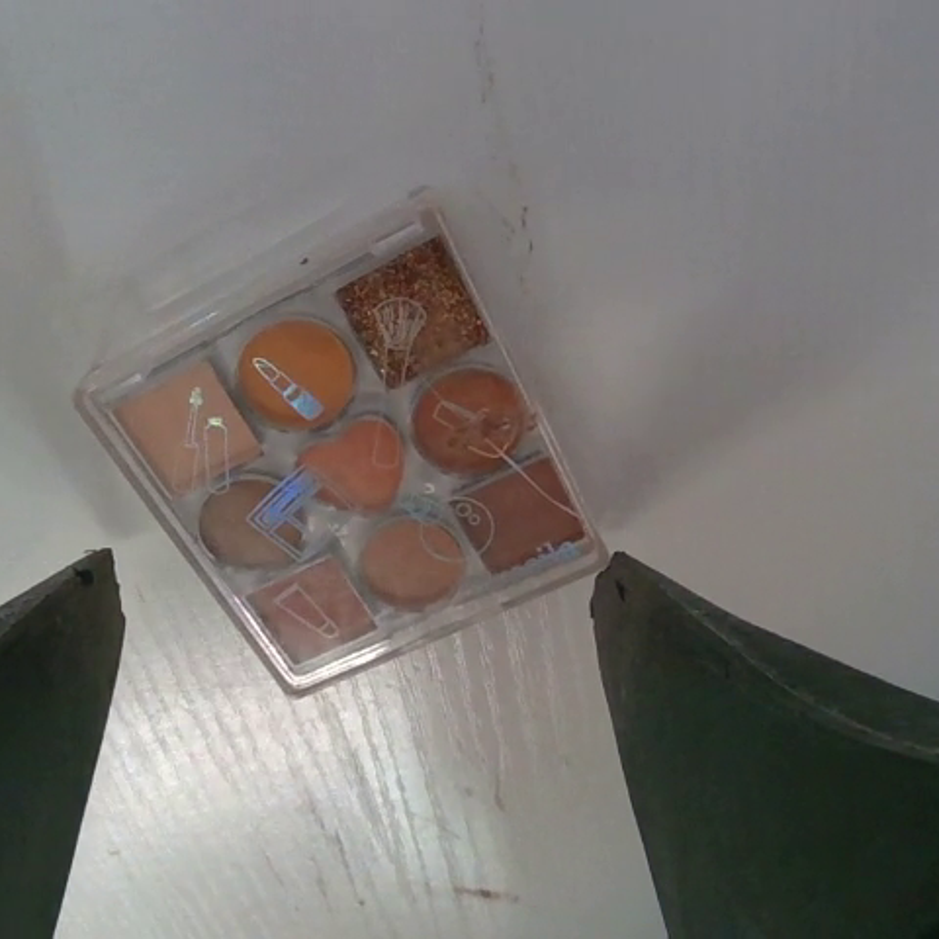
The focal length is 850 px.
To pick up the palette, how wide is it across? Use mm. 68
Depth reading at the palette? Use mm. 142
